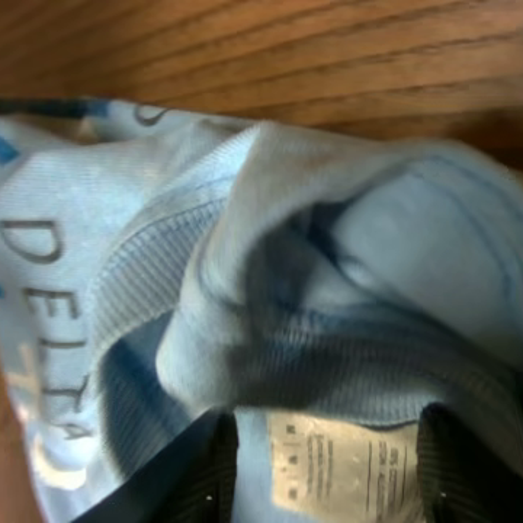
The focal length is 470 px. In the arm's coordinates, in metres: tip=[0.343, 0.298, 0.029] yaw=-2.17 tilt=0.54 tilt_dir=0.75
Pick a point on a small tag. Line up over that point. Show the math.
Small tag: pixel (345, 465)
Going straight down, the gripper lands at: (335, 420)
Gap right in the image ≈ 0.000 m
Gap up in the image ≈ -0.014 m
Image right, in the arm's axes = (cos(yaw), sin(yaw)) = (cos(-2.17), sin(-2.17)) = (-0.564, -0.826)
Image up, in the arm's axes = (-sin(yaw), cos(yaw)) = (0.826, -0.564)
Move = gap right · image right + gap up · image up = 0.000 · (-0.564, -0.826) + (-0.014) · (0.826, -0.564) = (-0.012, 0.008) m
New position = tip + move = (0.343, 0.298) + (-0.012, 0.008) = (0.331, 0.306) m
Length of the move = √((-0.012)² + 0.008²) = 0.014 m
Lined up before moving (within 0.02 m)? 0.014 < 0.02, so yes
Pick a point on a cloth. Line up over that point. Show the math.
Cloth: pixel (257, 268)
Going straight down, the gripper lands at: (335, 420)
Gap right in the image ≈ -0.016 m
Gap up in the image ≈ 0.032 m
Image right, in the arm's axes = (cos(yaw), sin(yaw)) = (cos(-2.17), sin(-2.17)) = (-0.564, -0.826)
Image up, in the arm's axes = (-sin(yaw), cos(yaw)) = (0.826, -0.564)
Move = gap right · image right + gap up · image up = -0.016 · (-0.564, -0.826) + 0.032 · (0.826, -0.564) = (0.035, -0.005) m
New position = tip + move = (0.343, 0.298) + (0.035, -0.005) = (0.378, 0.293) m
Length of the move = √(0.035² + (-0.005)²) = 0.035 m
Lined up before moving (within 0.02 m)? 0.035 ≥ 0.02, so no
